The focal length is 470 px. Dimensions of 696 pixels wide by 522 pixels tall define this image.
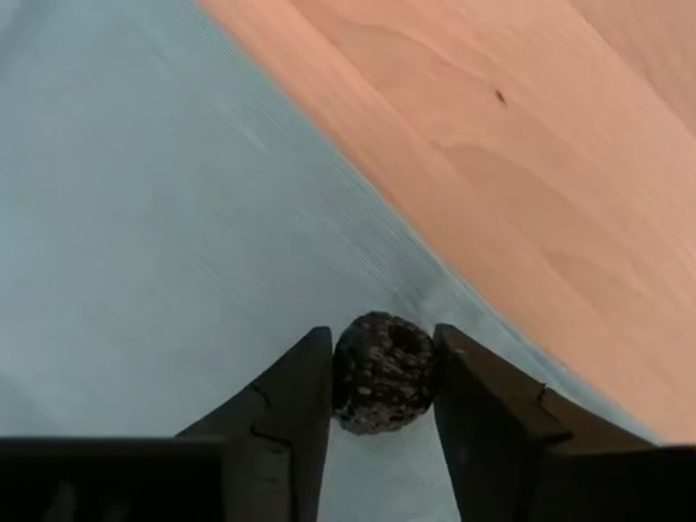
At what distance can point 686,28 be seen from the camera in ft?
0.375

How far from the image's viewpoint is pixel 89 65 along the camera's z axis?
0.110 m

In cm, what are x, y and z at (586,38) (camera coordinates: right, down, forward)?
(5.7, -5.4, 11.4)

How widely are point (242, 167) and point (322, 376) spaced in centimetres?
5.7

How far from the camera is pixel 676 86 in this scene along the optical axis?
115 mm

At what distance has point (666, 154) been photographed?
116 millimetres

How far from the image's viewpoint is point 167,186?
0.112 metres

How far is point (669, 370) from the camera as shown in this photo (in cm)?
11.9

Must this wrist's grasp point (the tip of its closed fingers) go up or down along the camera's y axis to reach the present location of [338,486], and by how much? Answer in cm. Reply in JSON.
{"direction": "down", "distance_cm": 3.6}

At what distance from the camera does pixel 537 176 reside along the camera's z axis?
0.116 m

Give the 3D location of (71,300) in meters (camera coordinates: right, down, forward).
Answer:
(-0.068, 0.010, 0.114)

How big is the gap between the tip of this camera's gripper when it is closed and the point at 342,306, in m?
0.014

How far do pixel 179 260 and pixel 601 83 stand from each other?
0.111m

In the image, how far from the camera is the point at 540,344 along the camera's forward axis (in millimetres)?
116

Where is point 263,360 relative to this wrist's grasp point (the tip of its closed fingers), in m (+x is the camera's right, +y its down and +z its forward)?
(-0.029, 0.004, 0.006)

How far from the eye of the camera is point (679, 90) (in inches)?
4.53

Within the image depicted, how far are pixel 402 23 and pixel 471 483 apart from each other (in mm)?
100

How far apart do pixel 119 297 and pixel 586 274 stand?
4.56 inches

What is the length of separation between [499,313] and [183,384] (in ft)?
0.263

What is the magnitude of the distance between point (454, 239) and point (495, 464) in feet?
0.189

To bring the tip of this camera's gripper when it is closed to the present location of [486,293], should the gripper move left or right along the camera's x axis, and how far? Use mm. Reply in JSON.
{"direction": "right", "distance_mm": 25}

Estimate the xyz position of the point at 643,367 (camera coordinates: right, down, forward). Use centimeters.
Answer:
(7.5, 2.7, 11.9)
